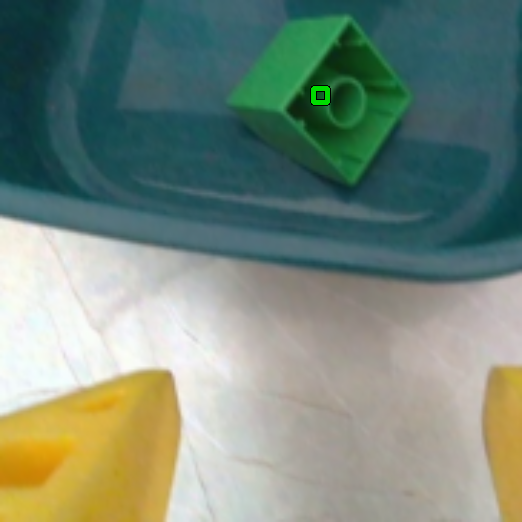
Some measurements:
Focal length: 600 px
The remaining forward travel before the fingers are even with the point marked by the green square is 7.7 centimeters.
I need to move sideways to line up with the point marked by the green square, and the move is 0.2 centimeters left.
